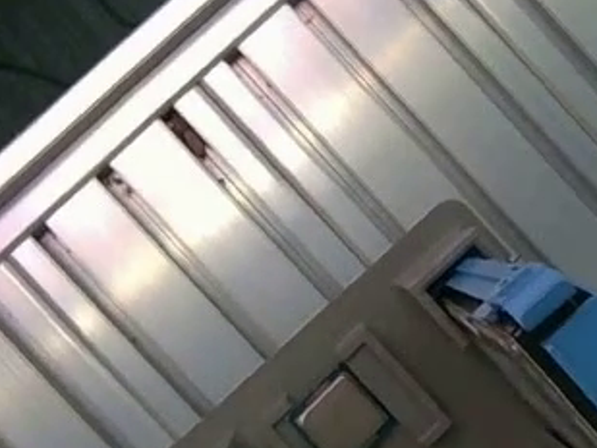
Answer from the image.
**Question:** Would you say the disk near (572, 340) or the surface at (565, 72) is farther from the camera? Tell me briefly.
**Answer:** The surface at (565, 72), I'd say.

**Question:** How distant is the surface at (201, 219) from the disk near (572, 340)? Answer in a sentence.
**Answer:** I get 20.4 cm.

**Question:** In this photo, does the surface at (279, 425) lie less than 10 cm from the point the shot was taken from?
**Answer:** nope

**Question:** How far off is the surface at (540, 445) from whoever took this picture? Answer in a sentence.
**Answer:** I'd estimate 34.1 cm.

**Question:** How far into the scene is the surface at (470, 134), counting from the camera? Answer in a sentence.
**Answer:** The depth is 35.4 cm.

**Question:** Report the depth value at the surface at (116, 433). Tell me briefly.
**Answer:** 35.9 cm from the camera.

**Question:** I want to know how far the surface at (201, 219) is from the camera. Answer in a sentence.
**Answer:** Its depth is about 35.8 cm.

